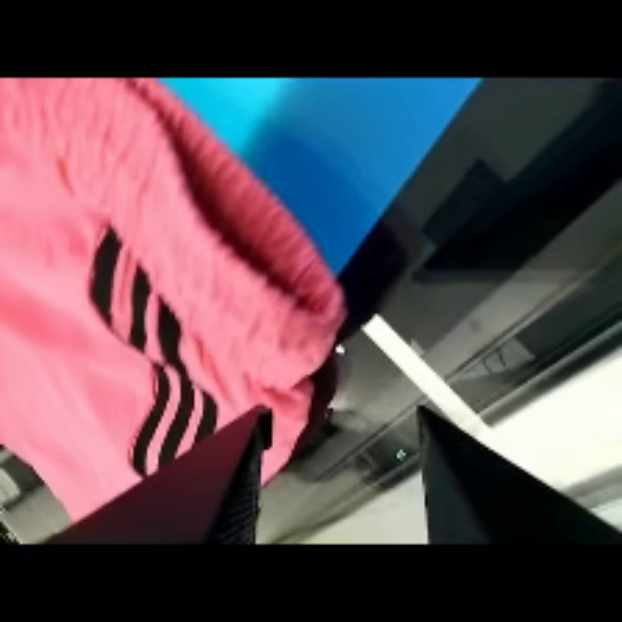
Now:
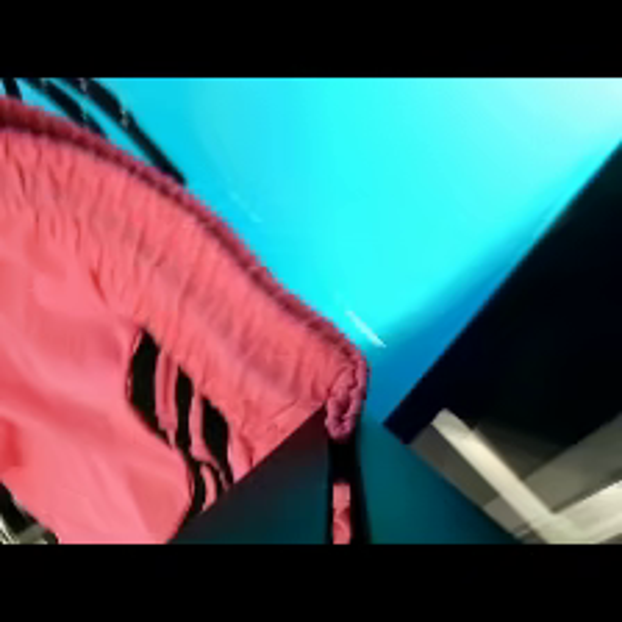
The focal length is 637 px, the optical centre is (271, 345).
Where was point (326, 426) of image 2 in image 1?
on the gripper
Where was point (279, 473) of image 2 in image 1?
on the gripper
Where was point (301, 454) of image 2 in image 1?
on the gripper
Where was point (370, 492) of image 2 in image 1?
on the gripper
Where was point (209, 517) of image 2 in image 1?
on the gripper
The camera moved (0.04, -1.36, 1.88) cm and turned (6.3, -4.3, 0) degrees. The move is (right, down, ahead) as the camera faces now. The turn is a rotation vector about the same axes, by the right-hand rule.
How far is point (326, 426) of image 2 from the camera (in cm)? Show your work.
Match in image 1: it moves with the camera, so can't triangulate
Depth ≈ 15.0 cm
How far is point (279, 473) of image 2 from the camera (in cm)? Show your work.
Match in image 1: it moves with the camera, so can't triangulate
Depth ≈ 12.3 cm
